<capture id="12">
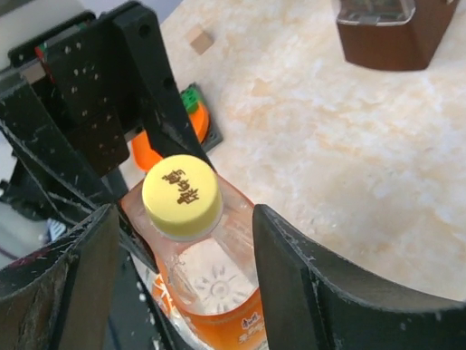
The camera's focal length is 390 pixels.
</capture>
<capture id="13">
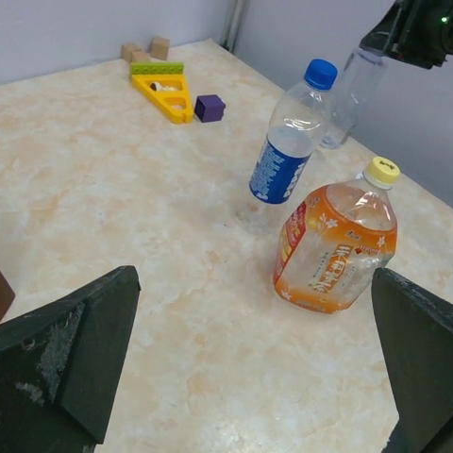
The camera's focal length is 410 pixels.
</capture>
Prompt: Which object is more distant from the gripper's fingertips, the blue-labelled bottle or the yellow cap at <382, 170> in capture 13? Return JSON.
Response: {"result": "blue-labelled bottle"}

